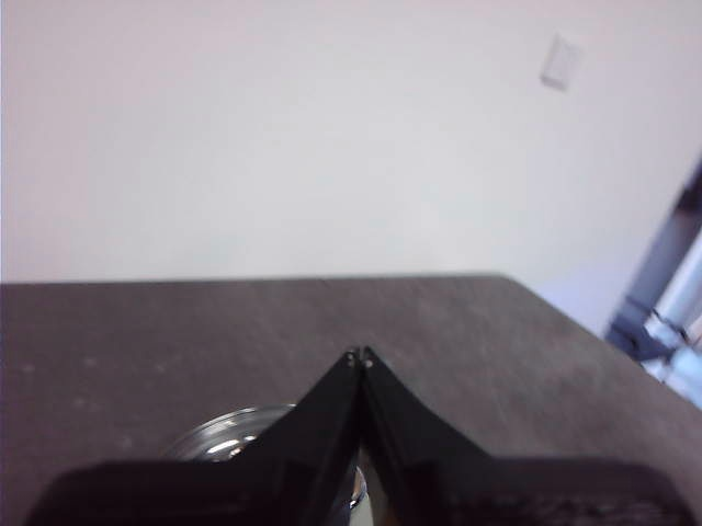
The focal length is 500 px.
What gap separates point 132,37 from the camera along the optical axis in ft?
2.133

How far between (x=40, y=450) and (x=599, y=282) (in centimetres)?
137.2

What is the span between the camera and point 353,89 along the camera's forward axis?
2.680 ft

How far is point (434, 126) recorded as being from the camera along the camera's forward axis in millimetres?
921

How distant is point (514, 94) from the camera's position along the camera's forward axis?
0.966 meters

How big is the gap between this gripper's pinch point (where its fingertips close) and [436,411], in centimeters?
59.9

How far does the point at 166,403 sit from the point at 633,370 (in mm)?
833

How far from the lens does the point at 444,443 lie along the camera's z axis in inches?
3.27

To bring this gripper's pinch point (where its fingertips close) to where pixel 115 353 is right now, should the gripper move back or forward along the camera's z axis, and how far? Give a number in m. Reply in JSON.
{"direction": "forward", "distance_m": 0.500}

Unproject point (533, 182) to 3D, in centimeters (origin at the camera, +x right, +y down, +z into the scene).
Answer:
(38.7, -18.1, 110.9)

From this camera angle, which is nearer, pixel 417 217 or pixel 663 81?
pixel 417 217

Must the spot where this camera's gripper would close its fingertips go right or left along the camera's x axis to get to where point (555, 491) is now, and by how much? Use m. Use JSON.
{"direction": "right", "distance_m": 0.021}

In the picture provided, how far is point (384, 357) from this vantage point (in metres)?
0.775

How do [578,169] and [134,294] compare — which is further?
[578,169]

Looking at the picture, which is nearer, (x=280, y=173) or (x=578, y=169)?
(x=280, y=173)

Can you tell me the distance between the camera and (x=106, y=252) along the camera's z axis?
0.767 m

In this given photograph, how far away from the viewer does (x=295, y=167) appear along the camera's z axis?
0.838 metres

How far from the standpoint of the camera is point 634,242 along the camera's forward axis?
55.24 inches

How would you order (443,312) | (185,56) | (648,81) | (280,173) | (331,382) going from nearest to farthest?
(331,382) → (185,56) → (280,173) → (443,312) → (648,81)

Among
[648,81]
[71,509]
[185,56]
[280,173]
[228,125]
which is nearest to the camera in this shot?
[71,509]

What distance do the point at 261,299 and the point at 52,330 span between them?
11.93 inches

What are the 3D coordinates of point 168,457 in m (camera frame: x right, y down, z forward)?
(-0.144, 0.146, 0.377)

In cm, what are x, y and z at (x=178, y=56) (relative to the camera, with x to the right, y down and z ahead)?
(-24.7, -28.4, 68.4)

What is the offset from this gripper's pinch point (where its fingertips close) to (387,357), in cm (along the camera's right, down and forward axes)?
(4.5, 12.1, 64.5)

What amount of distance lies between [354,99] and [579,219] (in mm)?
714

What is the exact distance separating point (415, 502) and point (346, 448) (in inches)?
1.51

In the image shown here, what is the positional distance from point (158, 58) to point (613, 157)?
3.325 ft
